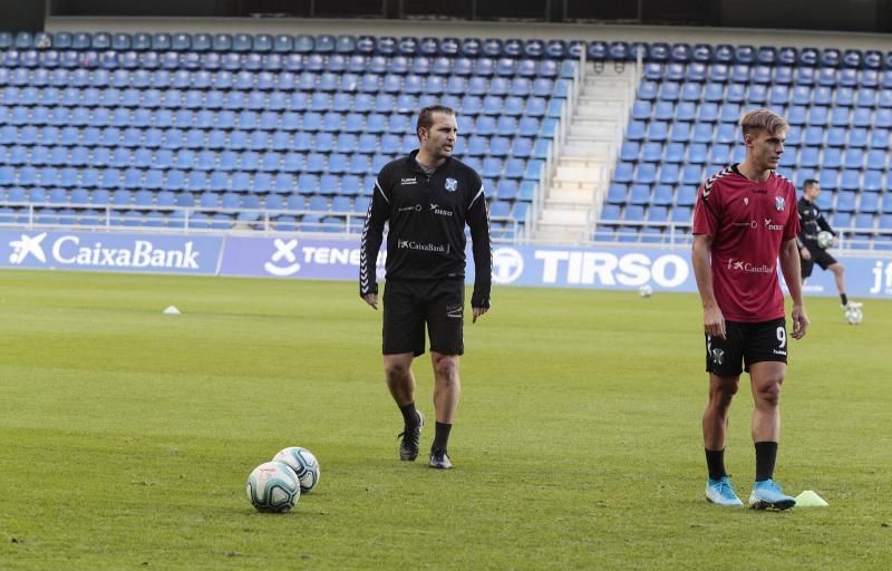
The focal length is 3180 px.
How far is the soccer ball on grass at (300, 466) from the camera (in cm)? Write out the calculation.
Edge pixels: (283, 448), (316, 486)
Real size ≈ 25.9 cm
Size in pixels = √((316 − 283)² + (486 − 448)²) = 50 px
Distance = focal length × real size / size in pixels = 3180 × 25.9 / 50 = 1647.2 cm
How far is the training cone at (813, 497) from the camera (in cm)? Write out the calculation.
Edge pixels: (795, 502), (827, 502)
Real size ≈ 16.8 cm
Size in pixels = 827 − 795 = 32 px
Distance = focal length × real size / size in pixels = 3180 × 16.8 / 32 = 1669.5 cm
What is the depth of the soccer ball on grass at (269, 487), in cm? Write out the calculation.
Edge pixels: (245, 487), (300, 487)
Real size ≈ 26.3 cm
Size in pixels = 300 − 245 = 55 px
Distance = focal length × real size / size in pixels = 3180 × 26.3 / 55 = 1520.6 cm
